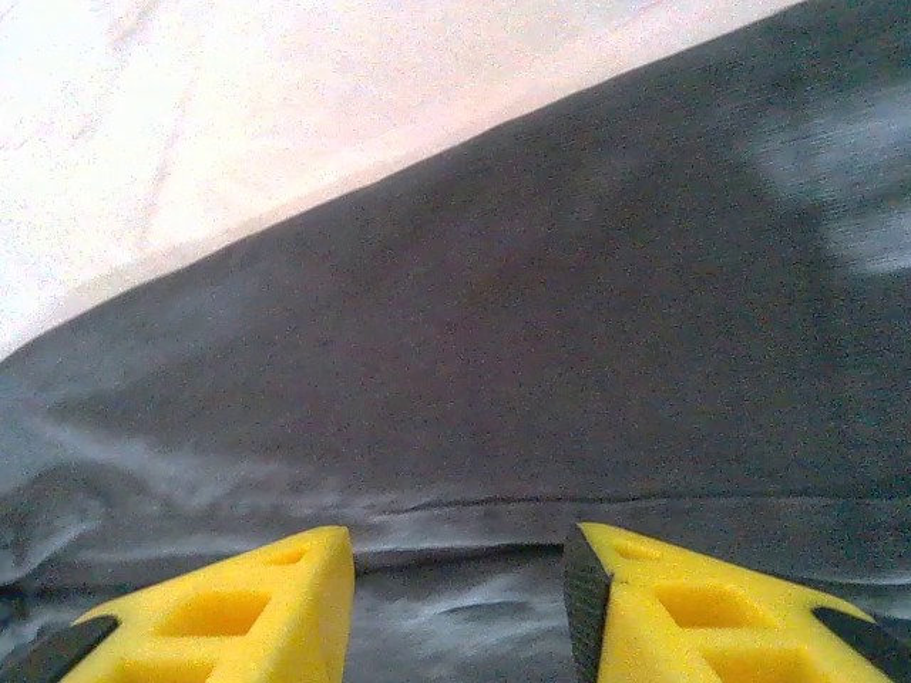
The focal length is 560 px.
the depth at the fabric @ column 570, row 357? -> 14.9 cm
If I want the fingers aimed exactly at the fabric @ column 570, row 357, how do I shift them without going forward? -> Right 3.0 cm, then up 0.3 cm
